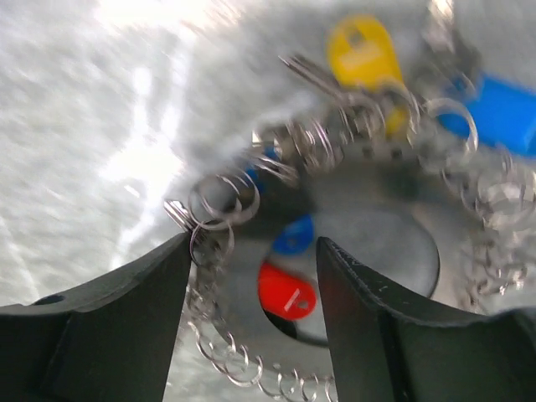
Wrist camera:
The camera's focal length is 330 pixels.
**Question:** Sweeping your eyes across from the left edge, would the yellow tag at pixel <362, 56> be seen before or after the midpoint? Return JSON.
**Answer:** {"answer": "after"}

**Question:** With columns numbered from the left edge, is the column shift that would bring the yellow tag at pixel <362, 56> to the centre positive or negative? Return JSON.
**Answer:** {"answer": "negative"}

